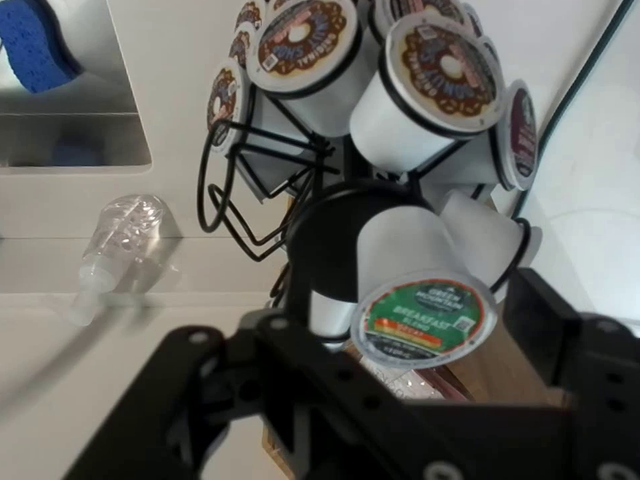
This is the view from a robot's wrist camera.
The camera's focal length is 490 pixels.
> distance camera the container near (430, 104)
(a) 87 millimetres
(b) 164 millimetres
b
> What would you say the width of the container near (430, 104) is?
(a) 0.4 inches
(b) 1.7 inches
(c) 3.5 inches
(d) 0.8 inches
b
